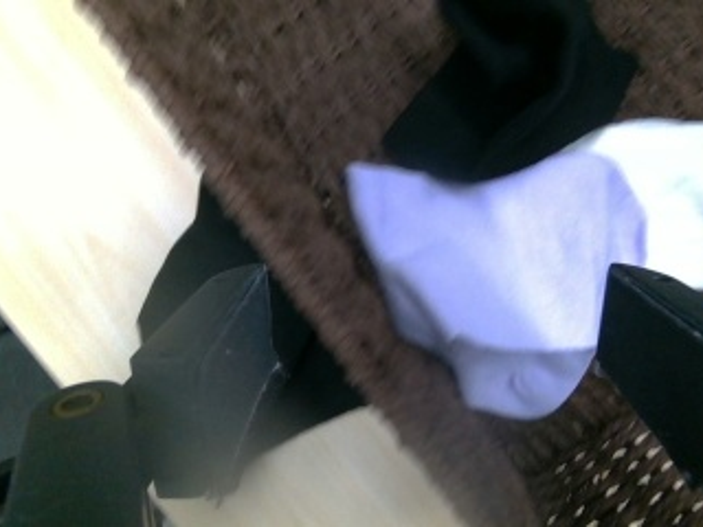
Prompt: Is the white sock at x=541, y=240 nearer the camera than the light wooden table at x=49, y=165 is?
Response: Yep.

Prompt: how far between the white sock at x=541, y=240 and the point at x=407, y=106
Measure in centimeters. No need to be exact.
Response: Roughly 8 centimeters in a straight line.

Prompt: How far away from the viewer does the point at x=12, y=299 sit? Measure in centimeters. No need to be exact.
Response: Roughly 29 centimeters.

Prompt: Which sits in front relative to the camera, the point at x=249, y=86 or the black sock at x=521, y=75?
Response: The black sock at x=521, y=75 is closest.

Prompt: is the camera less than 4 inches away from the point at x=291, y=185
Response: Nope.

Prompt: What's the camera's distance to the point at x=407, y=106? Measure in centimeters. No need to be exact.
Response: That's 22 centimeters.

